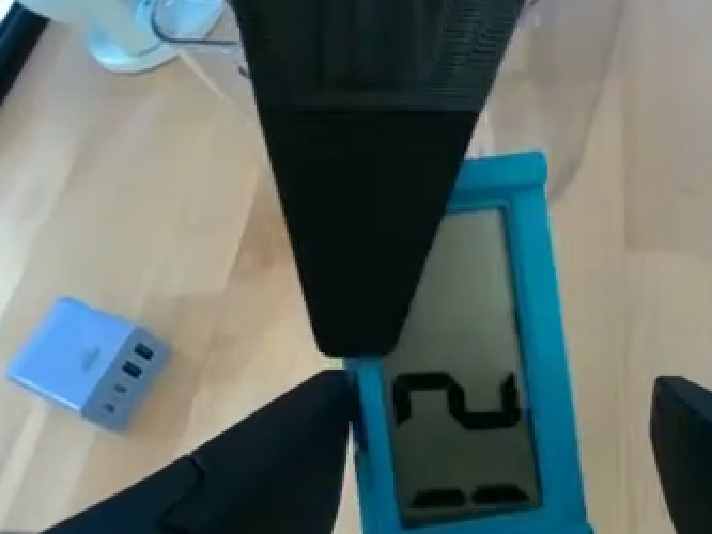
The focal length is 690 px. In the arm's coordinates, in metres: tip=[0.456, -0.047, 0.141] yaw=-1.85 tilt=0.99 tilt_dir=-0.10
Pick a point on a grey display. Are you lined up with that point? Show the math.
Grey display: pixel (471, 394)
Going straight down, the gripper lands at: (498, 402)
Gap right in the picture ≈ -0.003 m
Gap up in the picture ≈ -0.002 m
Picture right, in the arm's axes = (cos(yaw), sin(yaw)) = (cos(-1.85), sin(-1.85)) = (-0.276, -0.961)
Picture up, in the arm's axes = (-sin(yaw), cos(yaw)) = (0.961, -0.276)
Move = gap right × picture right + gap up × picture up = -0.003 × (-0.276, -0.961) + (-0.002) × (0.961, -0.276) = (-0.001, 0.003) m
Target = tip + move = (0.456, -0.047) + (-0.001, 0.003) = (0.455, -0.044) m
Distance to move = √((-0.001)² + 0.003²) = 0.003 m
Lined up (within 0.02 m)? 0.003 < 0.02, so yes
